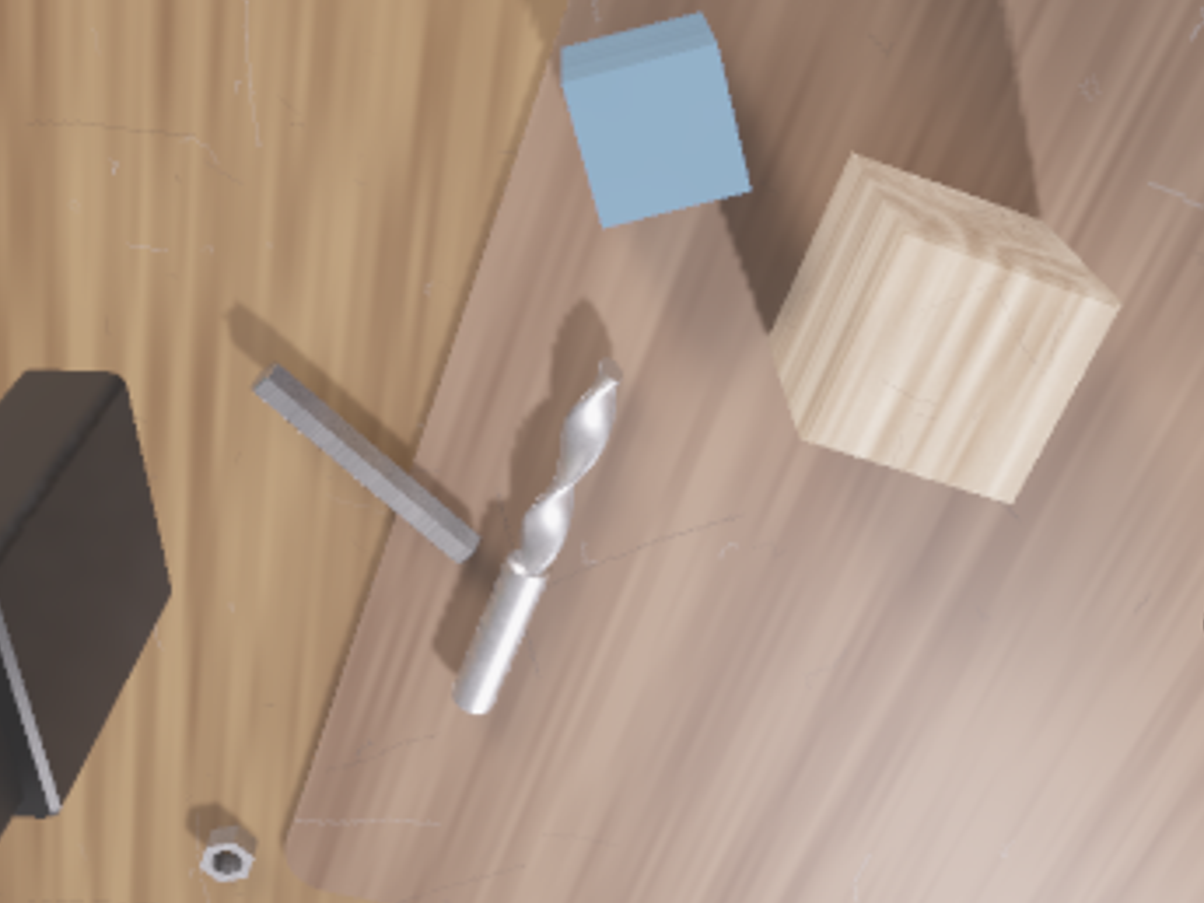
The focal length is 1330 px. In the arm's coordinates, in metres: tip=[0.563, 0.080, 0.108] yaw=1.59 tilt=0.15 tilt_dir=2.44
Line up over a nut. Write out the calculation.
Nut: pixel (229, 862)
Where the gripper would land: (633, 168)
Error right in the picture ≈ -0.081 m
Error up in the picture ≈ -0.156 m
Picture right, in the arm's axes = (cos(yaw), sin(yaw)) = (cos(1.59), sin(1.59)) = (-0.019, 1.000)
Picture up, in the arm's axes = (-sin(yaw), cos(yaw)) = (-1.000, -0.019)
Move = error right × picture right + error up × picture up = -0.081 × (-0.019, 1.000) + (-0.156) × (-1.000, -0.019) = (0.158, -0.078) m
Goal = tip + move = (0.563, 0.080) + (0.158, -0.078) = (0.721, 0.002) m
Length of the move = √(0.158² + (-0.078)²) = 0.176 m
Lined up before the move (within 0.02 m)? 0.176 ≥ 0.02, so no
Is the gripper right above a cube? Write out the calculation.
Cube: pixel (652, 120)
Where the gripper would land: (633, 168)
Error right in the picture ≈ 0.003 m
Error up in the picture ≈ 0.008 m
Picture right, in the arm's axes = (cos(yaw), sin(yaw)) = (cos(1.59), sin(1.59)) = (-0.019, 1.000)
Picture up, in the arm's axes = (-sin(yaw), cos(yaw)) = (-1.000, -0.019)
Move = error right × picture right + error up × picture up = 0.003 × (-0.019, 1.000) + 0.008 × (-1.000, -0.019) = (-0.008, 0.003) m
Goal = tip + move = (0.563, 0.080) + (-0.008, 0.003) = (0.555, 0.083) m
Length of the move = √((-0.008)² + 0.003²) = 0.009 m
Lined up (within 0.02 m)? 0.009 < 0.02, so yes
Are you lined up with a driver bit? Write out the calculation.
Driver bit: pixel (365, 463)
Where the gripper would land: (633, 168)
Error right in the picture ≈ -0.045 m
Error up in the picture ≈ -0.059 m
Picture right, in the arm's axes = (cos(yaw), sin(yaw)) = (cos(1.59), sin(1.59)) = (-0.019, 1.000)
Picture up, in the arm's axes = (-sin(yaw), cos(yaw)) = (-1.000, -0.019)
Move = error right × picture right + error up × picture up = -0.045 × (-0.019, 1.000) + (-0.059) × (-1.000, -0.019) = (0.060, -0.044) m
Goal = tip + move = (0.563, 0.080) + (0.060, -0.044) = (0.623, 0.036) m
Length of the move = √(0.060² + (-0.044)²) = 0.074 m
Lined up (within 0.02 m)? 0.074 ≥ 0.02, so no
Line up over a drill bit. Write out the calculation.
Drill bit: pixel (537, 547)
Where the gripper would land: (633, 168)
Error right in the picture ≈ -0.015 m
Error up in the picture ≈ -0.078 m
Picture right, in the arm's axes = (cos(yaw), sin(yaw)) = (cos(1.59), sin(1.59)) = (-0.019, 1.000)
Picture up, in the arm's axes = (-sin(yaw), cos(yaw)) = (-1.000, -0.019)
Move = error right × picture right + error up × picture up = -0.015 × (-0.019, 1.000) + (-0.078) × (-1.000, -0.019) = (0.078, -0.014) m
Goal = tip + move = (0.563, 0.080) + (0.078, -0.014) = (0.641, 0.066) m
Length of the move = √(0.078² + (-0.014)²) = 0.079 m
Lined up before the move (within 0.02 m)? 0.079 ≥ 0.02, so no
